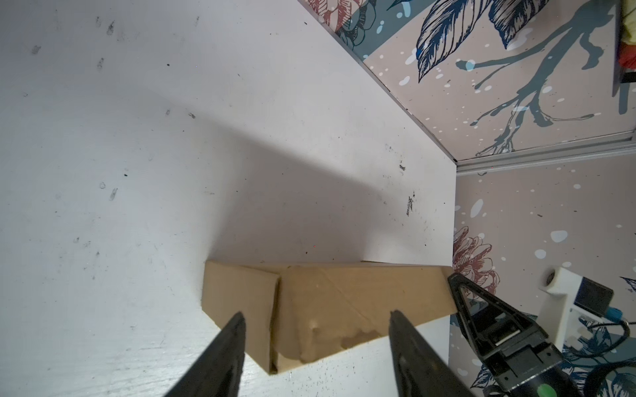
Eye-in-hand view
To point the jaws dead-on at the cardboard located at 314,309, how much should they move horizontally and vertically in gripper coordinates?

Left: 0.1 cm and down: 3.8 cm

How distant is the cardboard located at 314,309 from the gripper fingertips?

About 5.1 cm

